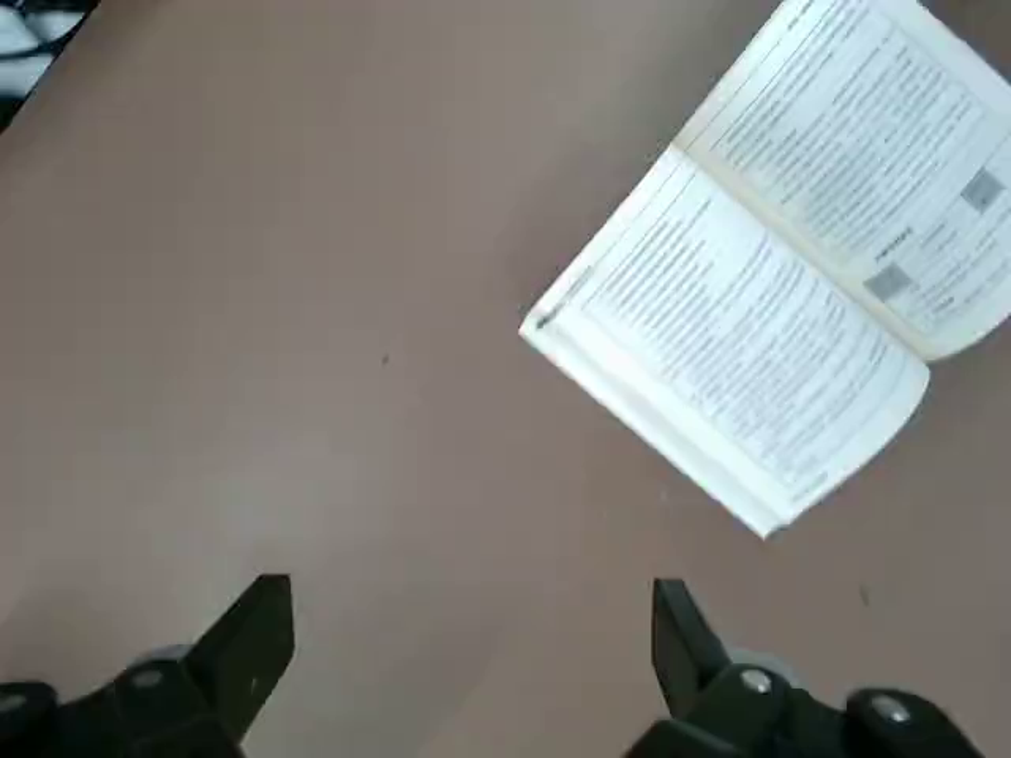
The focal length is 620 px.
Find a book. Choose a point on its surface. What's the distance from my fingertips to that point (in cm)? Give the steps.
Where the fingertips would meet: pixel (475, 586), depth ≈ 15.6 cm
Book: pixel (773, 302), depth ≈ 39.9 cm
Forward = object depth - fingertip depth = 39.9 - 15.6 = 24.3 cm
Right of the fingertips ≈ 18.2 cm
Down from the fingertips ≈ -10.6 cm
Straight-line distance = √(forward² + right² + down²) = √(24.3² + 18.2² + (-10.6)²) = 32.2 cm
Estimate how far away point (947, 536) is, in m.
0.452
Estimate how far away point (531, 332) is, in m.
0.433
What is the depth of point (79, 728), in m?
0.093
